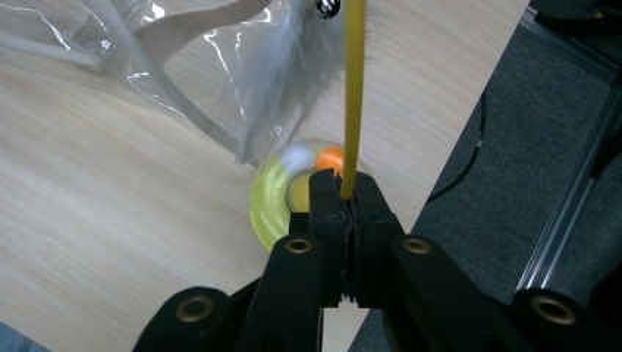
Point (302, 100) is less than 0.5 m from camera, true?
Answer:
yes
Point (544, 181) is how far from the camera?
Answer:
99.3 cm
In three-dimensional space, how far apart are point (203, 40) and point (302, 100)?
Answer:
12.2 cm
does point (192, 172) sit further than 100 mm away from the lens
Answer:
yes
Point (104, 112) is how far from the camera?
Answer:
31.3 cm
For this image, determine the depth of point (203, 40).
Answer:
32.9 cm
